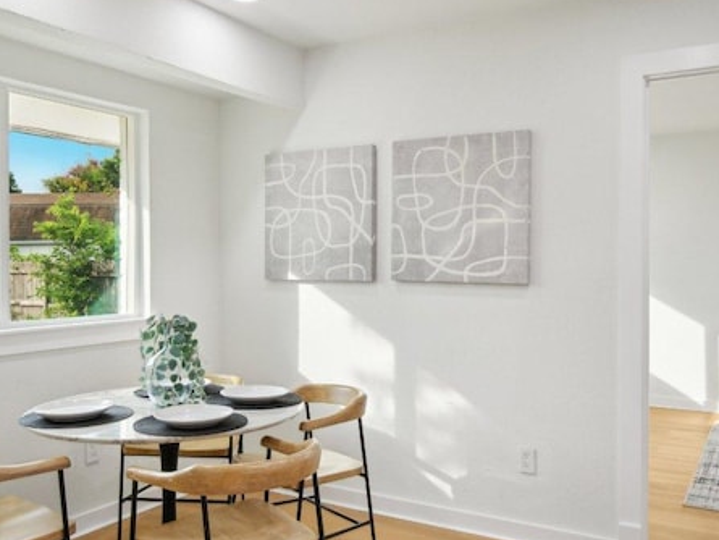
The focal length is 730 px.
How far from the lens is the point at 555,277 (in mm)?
3235

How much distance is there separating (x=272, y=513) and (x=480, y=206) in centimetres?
169

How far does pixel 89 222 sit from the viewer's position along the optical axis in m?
3.69

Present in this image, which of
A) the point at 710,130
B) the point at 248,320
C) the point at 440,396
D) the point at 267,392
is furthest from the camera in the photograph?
the point at 710,130

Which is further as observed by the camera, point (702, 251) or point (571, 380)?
point (702, 251)

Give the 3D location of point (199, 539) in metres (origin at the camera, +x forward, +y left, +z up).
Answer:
(2.22, 0.49, -0.82)

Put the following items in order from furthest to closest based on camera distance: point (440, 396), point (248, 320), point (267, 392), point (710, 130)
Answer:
point (710, 130), point (248, 320), point (440, 396), point (267, 392)

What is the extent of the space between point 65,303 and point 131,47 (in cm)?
135

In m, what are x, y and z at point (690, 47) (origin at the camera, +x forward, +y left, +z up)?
(2.91, -1.32, 0.89)

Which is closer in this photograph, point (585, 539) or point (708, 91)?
point (585, 539)

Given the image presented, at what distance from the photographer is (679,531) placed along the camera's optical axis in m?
3.47

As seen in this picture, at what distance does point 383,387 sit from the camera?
146 inches

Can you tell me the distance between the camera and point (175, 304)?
403 centimetres

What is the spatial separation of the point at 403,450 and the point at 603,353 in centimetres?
112

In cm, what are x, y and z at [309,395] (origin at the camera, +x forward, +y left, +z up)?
(331, 23, -57)

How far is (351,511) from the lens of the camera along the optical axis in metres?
3.73

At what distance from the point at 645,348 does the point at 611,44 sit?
129 cm

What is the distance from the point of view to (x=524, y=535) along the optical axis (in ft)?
10.9

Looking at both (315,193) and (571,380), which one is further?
(315,193)

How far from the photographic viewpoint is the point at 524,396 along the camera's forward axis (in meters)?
3.32

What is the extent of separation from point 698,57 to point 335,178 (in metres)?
1.77

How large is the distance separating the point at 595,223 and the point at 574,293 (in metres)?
0.31

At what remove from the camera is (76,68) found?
3.49m
